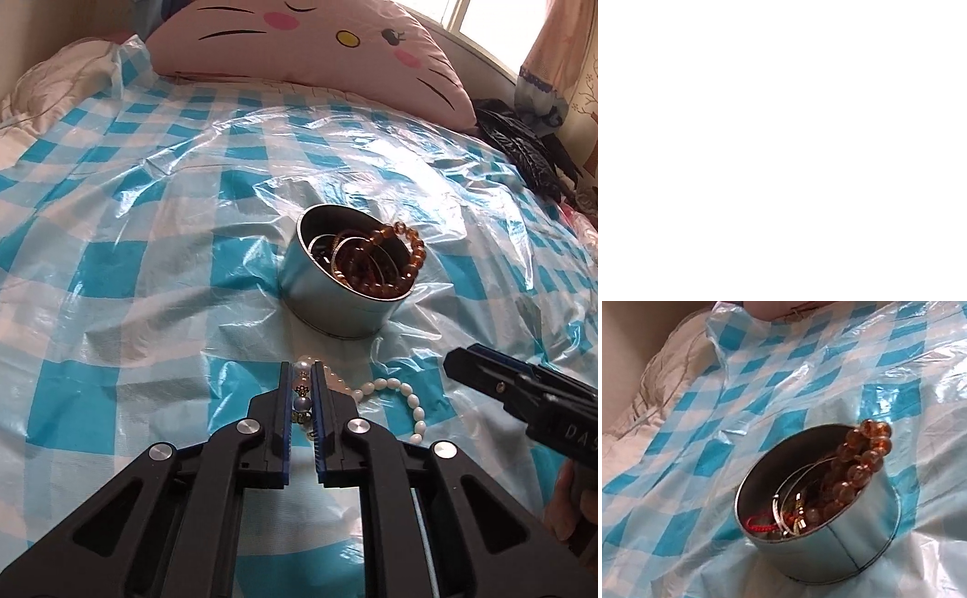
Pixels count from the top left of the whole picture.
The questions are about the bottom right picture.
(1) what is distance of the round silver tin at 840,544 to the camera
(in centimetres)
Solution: 16 cm
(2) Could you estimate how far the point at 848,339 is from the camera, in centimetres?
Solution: 51 cm
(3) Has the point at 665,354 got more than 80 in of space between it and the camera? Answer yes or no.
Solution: No
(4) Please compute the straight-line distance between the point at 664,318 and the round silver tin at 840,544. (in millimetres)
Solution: 1152 mm
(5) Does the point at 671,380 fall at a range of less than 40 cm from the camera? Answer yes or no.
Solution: No
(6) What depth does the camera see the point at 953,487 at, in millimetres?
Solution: 167 mm
